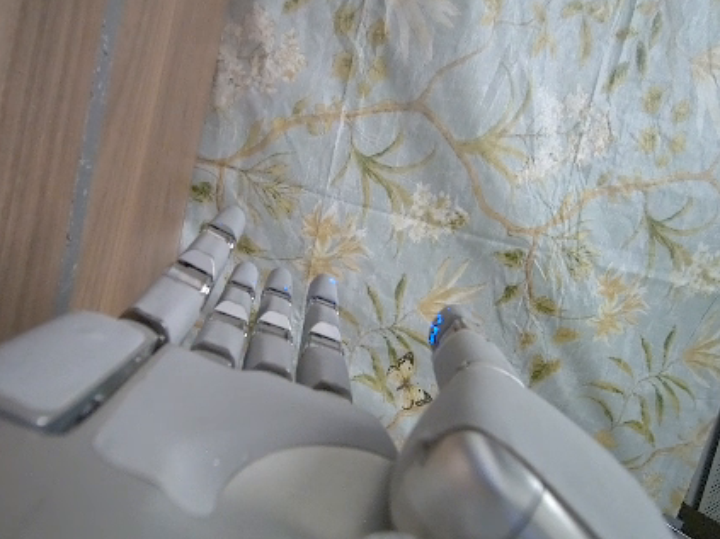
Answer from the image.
Depth of the spot at column 637, row 306 from the viewer (centimeters)?
The depth is 63.5 cm.
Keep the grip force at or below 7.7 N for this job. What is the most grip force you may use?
7.7 N
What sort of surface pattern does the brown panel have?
Wood grain
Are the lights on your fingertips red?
No, the lights on your fingertips are blue.
What distance is the flowered cloth backdrop at pixel column 514, row 155 from the camera at (centimeters)?
Estimated at 54.8 cm.
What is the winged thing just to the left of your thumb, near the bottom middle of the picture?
It is a butterfly printed on the cloth.
